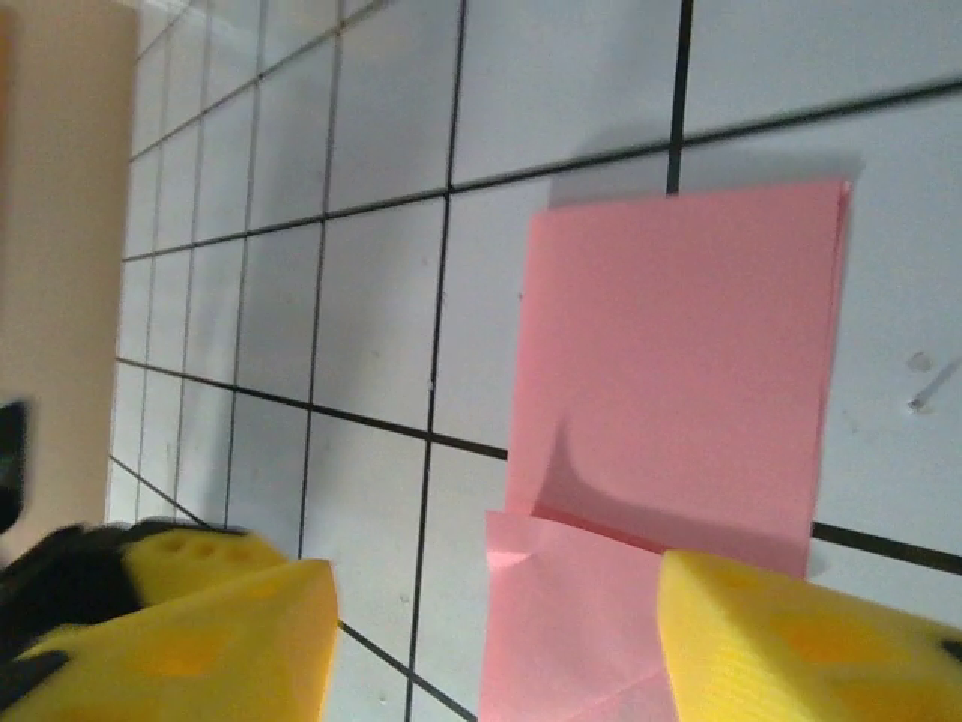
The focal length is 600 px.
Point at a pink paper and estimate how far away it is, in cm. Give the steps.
Position in the image: (680, 315)
Opposite edges: (651, 547), (693, 195)
Span in the image = sqrt((693 - 651)**2 + (547 - 195)**2) = 354 px
Real span ~ 10.1 cm
Distance from the camera = focal length * real span / span in the image = 600 * 10.1 / 354 = 17.1 cm
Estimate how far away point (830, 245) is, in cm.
14.0
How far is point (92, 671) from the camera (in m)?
0.062
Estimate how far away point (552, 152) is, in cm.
20.2
